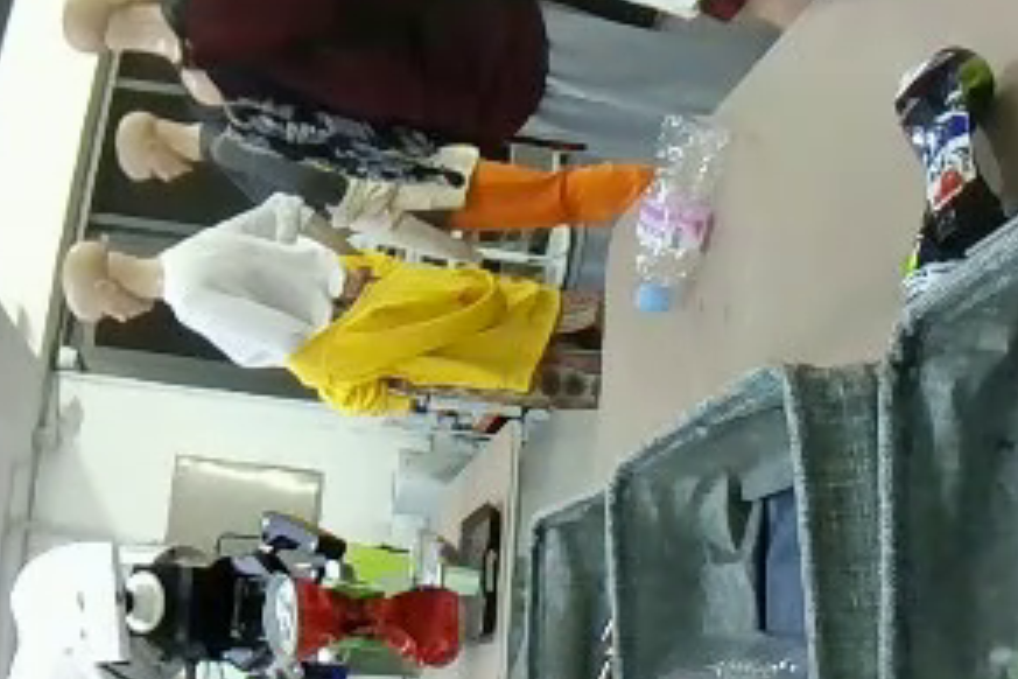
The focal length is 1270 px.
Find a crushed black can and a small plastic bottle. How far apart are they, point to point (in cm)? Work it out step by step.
Crushed black can: at (942, 103), depth ≈ 58.3 cm
Small plastic bottle: at (676, 201), depth ≈ 102.4 cm
Gap across the image ≈ 10.6 cm
Depth gap = 102.4 - 58.3 = 44.1 cm
Total distance = √(gap across the image² + depth gap²) = √(10.6² + 44.1²) = 45.4 cm
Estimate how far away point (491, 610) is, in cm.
238.1
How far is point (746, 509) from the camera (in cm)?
84.1
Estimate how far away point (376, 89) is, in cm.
208.7
